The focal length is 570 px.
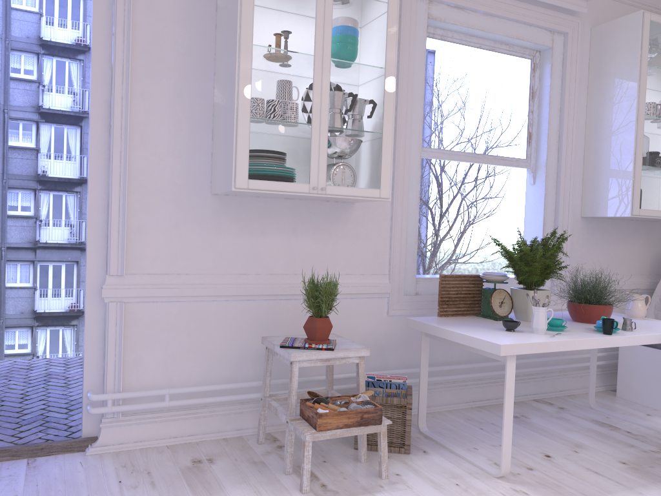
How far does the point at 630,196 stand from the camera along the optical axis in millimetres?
3672

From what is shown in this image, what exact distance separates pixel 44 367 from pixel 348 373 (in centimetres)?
233

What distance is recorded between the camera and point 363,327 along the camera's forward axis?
3311 millimetres

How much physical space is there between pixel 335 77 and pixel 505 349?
147cm

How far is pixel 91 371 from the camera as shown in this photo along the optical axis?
273 cm

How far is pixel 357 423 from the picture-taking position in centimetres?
240

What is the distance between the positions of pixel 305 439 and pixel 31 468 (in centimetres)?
120

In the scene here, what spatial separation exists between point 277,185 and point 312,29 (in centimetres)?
75

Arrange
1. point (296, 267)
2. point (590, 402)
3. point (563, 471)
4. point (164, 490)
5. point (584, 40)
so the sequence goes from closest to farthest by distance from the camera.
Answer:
point (164, 490) → point (563, 471) → point (296, 267) → point (590, 402) → point (584, 40)

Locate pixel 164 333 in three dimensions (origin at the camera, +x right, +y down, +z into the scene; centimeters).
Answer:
(-82, 42, 283)

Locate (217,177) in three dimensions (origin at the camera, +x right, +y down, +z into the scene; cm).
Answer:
(-55, -34, 278)

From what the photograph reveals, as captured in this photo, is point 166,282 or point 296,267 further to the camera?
point 296,267

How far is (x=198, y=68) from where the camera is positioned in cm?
283

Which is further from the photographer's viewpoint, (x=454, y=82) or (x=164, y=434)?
(x=454, y=82)

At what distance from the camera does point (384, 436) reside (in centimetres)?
250

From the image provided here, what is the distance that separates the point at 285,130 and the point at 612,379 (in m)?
3.16

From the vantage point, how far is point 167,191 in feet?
9.19

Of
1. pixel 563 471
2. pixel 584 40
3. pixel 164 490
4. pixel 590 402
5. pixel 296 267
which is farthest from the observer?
pixel 584 40

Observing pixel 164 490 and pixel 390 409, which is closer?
pixel 164 490

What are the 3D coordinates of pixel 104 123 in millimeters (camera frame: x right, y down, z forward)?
(-1067, -591, 2707)

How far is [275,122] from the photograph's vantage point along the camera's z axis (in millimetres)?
2604

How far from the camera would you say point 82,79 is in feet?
18.5

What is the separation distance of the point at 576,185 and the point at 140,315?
3.00 metres
